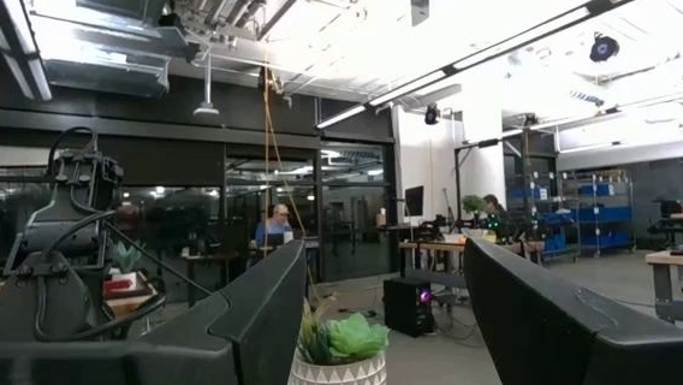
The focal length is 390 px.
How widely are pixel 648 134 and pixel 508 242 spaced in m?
2.74

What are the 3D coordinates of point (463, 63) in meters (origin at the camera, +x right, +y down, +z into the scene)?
(0.953, -1.009, 3.013)

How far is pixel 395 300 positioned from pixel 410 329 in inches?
11.67

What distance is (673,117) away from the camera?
14.126 feet

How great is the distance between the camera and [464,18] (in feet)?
10.62

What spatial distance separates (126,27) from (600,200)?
539.0 cm

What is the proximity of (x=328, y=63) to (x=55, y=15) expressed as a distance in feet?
7.66

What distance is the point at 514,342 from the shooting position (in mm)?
80

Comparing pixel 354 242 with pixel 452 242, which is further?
pixel 354 242

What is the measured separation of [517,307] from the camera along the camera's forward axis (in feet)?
0.25

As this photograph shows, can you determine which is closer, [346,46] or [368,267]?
[346,46]

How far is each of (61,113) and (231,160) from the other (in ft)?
5.34

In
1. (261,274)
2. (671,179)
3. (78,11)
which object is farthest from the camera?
(671,179)

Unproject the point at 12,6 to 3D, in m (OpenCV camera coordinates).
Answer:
(-1.875, -1.060, 2.291)

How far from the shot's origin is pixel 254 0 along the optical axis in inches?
126.95

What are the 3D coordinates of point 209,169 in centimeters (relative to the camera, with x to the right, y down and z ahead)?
(-145.3, -26.0, 439.3)

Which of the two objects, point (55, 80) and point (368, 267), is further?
point (368, 267)

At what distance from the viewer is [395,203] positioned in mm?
5159

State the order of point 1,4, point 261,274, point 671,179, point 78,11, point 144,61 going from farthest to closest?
point 671,179
point 144,61
point 78,11
point 1,4
point 261,274

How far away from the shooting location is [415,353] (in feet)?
9.81

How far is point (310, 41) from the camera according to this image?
12.487 feet

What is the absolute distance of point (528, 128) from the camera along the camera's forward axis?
4.74m

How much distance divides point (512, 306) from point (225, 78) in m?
4.84
